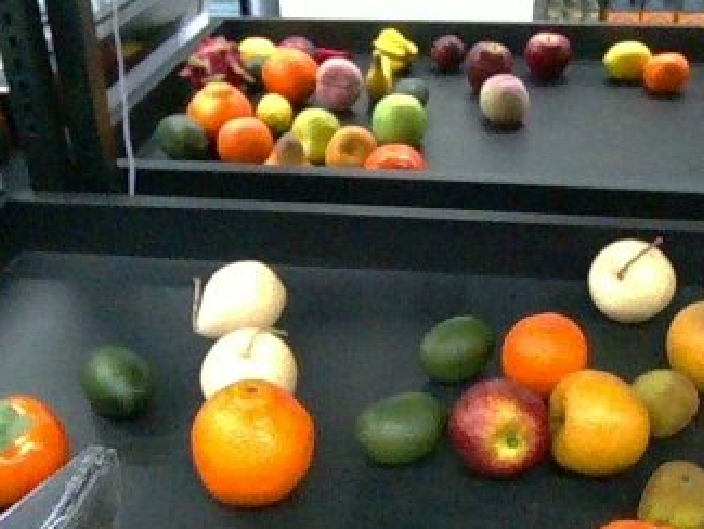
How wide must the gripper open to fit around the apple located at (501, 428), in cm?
Approx. 8 centimeters
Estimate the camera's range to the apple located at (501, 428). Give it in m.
Approx. 0.70 meters
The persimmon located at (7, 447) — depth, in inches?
Approx. 26 inches
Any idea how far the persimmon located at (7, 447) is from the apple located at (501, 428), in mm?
Approx. 391 millimeters
